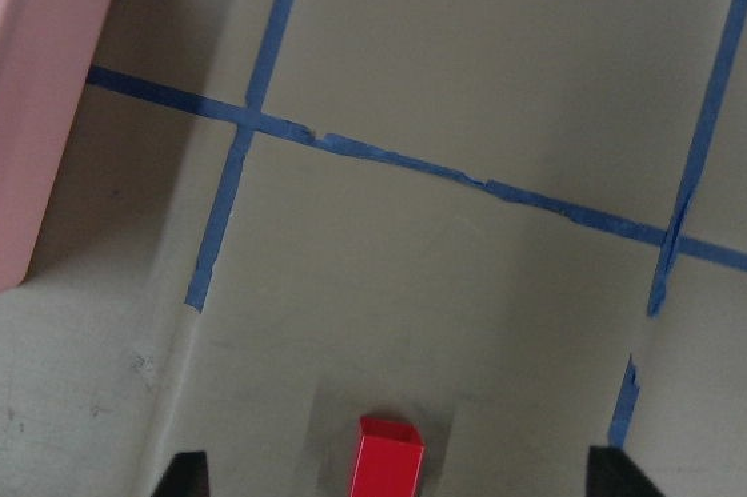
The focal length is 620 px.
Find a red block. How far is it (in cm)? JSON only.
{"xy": [391, 447], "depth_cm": 29.5}
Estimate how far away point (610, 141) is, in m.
0.33
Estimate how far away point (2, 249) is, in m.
0.28
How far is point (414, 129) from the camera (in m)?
0.32
